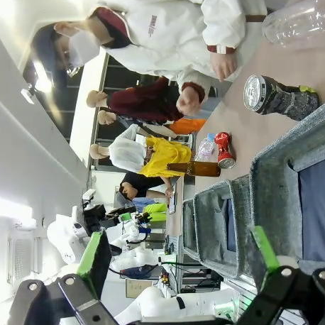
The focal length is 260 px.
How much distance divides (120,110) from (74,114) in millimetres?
3742

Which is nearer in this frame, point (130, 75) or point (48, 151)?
point (48, 151)

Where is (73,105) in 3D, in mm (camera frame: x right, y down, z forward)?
(-1968, -1245, 5385)

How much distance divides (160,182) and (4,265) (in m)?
2.103

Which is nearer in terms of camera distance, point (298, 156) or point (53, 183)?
point (298, 156)

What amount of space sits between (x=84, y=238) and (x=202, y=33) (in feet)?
2.415

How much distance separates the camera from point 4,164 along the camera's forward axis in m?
2.385

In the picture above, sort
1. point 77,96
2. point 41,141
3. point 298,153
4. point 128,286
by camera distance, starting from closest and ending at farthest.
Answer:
point 298,153, point 128,286, point 41,141, point 77,96

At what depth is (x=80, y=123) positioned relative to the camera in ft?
18.058

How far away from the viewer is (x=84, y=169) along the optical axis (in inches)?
217.94

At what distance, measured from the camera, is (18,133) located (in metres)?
2.662

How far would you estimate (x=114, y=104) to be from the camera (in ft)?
7.048

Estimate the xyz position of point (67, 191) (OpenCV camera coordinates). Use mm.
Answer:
(-1721, 528, 4456)

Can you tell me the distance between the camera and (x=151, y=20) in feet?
2.248

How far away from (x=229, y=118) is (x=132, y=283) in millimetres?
2635

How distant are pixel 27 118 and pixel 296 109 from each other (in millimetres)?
3154

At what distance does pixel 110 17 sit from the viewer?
0.712 metres

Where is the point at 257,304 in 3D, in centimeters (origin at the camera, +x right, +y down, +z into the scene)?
(3.3, 5.0, 7.7)

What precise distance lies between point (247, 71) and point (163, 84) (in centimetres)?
179.4

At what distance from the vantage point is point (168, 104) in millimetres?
2406

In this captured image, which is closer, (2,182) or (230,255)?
(230,255)

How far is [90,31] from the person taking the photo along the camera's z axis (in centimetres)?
71.7

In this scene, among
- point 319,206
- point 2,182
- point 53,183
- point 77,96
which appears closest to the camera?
point 319,206
